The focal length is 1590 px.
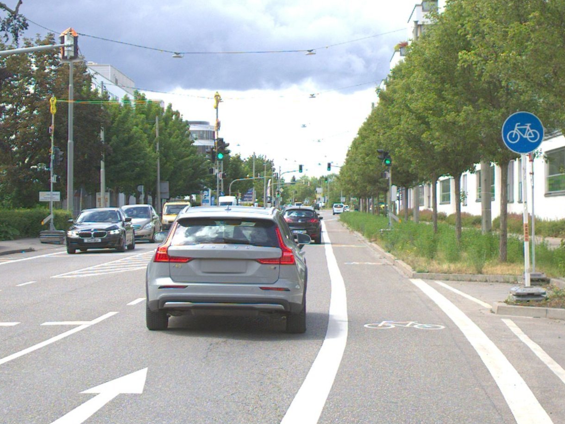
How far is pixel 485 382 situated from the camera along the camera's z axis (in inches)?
526

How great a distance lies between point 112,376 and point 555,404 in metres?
3.81

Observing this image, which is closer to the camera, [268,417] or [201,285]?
[268,417]

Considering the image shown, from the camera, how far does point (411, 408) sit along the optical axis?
456 inches

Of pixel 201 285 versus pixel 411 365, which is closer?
pixel 411 365

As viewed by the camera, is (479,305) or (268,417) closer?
(268,417)

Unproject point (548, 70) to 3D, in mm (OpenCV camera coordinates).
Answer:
(3480, -1838, 20916)

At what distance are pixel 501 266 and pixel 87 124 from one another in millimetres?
49074

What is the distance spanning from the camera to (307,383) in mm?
13059

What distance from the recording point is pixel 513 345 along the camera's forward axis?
55.5ft

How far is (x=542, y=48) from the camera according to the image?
68.5ft

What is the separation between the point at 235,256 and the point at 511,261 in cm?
1674

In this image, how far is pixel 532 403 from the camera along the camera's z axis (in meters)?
11.9

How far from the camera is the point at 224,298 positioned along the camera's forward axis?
17.0 m

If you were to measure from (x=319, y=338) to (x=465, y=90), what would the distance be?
15.6 meters

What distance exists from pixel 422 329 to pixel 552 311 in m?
3.09

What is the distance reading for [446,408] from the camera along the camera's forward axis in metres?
11.6

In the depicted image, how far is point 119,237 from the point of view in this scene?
50.8m

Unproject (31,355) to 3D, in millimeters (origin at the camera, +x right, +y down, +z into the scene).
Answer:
(-2423, 1374, 15246)

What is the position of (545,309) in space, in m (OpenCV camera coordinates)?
(3.55, 1.30, 21.50)

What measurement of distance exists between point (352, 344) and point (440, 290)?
11585 mm

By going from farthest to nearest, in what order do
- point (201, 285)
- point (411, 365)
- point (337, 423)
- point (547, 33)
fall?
point (547, 33), point (201, 285), point (411, 365), point (337, 423)

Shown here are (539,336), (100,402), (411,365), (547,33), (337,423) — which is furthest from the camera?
(547,33)
